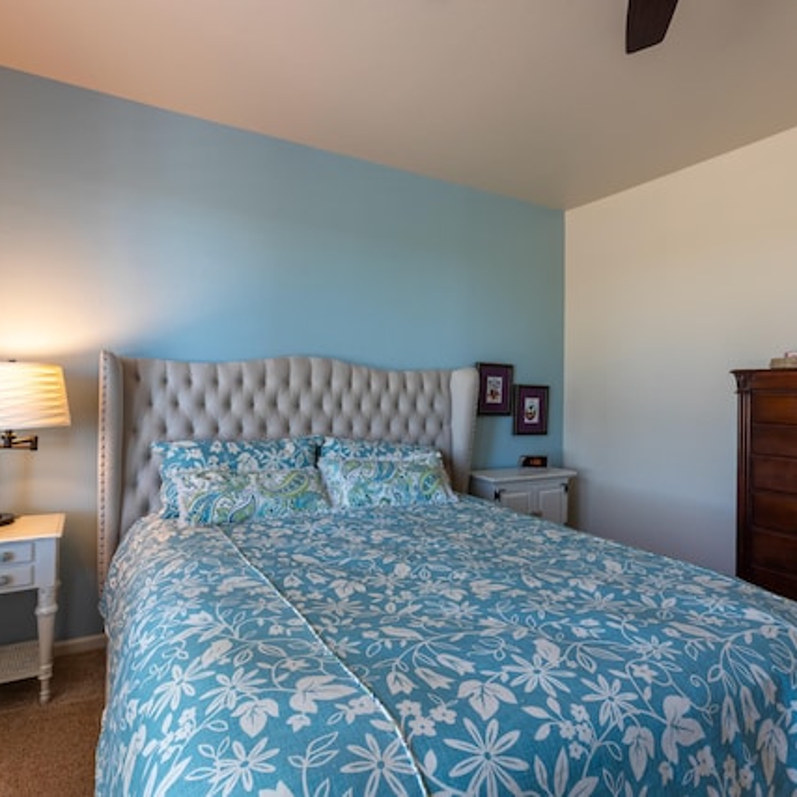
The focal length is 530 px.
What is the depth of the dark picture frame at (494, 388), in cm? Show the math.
Edges: (494, 363), (494, 415)
Real span ≈ 36.6 cm
Span in the image = 415 - 363 = 52 px
Distance = focal length · real span / span in the image = 530 · 36.6 / 52 = 373.0 cm
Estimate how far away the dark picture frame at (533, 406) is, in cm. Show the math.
Edges: (531, 384), (531, 435)
Real span ≈ 37.3 cm
Span in the image = 435 - 384 = 51 px
Distance = focal length · real span / span in the image = 530 · 37.3 / 51 = 387.6 cm
